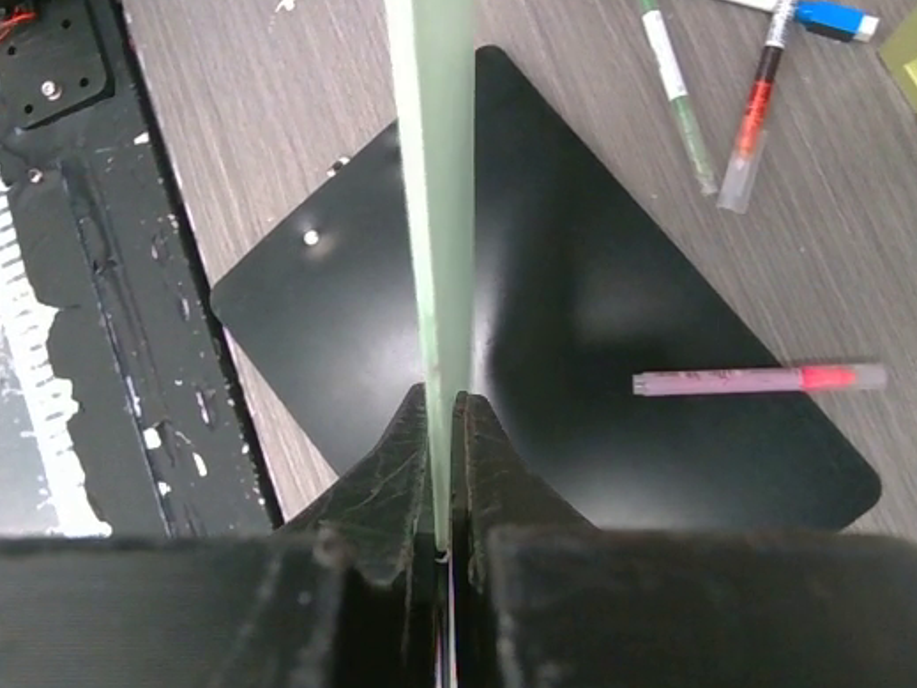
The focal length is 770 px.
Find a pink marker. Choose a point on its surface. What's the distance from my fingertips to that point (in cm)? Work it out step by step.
Where the fingertips would meet: at (447, 406), depth ≈ 14.9 cm
Pink marker: at (863, 377), depth ≈ 37.0 cm
Forward = object depth - fingertip depth = 37.0 - 14.9 = 22.1 cm
Right of the fingertips ≈ 19.7 cm
Down from the fingertips ≈ 1.2 cm
Straight-line distance = √(forward² + right² + down²) = √(22.1² + 19.7² + 1.2²) = 29.6 cm
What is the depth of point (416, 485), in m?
0.095
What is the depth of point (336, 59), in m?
0.439
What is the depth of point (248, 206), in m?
0.444
